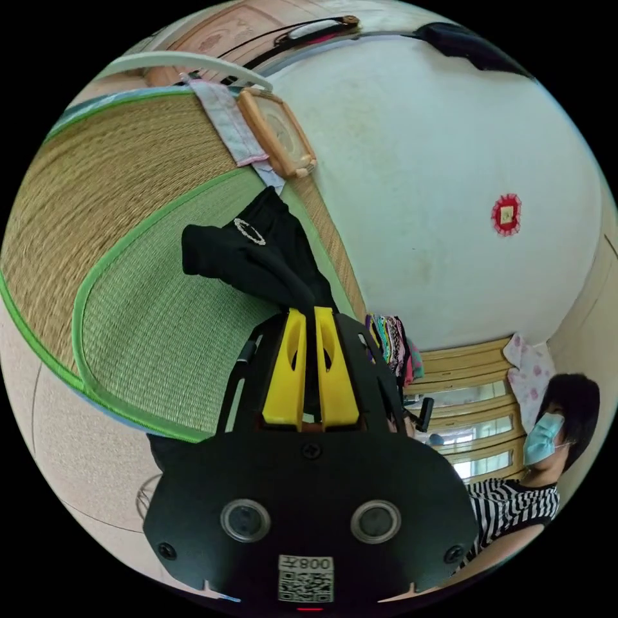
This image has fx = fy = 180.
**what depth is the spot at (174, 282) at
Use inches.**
9.8 in

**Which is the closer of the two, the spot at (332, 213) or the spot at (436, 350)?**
the spot at (332, 213)

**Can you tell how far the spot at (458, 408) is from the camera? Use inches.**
64.2 in

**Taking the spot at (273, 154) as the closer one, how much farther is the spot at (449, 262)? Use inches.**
26.0 in

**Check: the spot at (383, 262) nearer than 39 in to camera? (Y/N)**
N

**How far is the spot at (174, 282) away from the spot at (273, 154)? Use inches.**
23.5 in

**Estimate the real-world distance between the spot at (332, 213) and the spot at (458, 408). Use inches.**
101.0 in

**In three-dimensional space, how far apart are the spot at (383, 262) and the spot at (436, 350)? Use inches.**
67.6 in

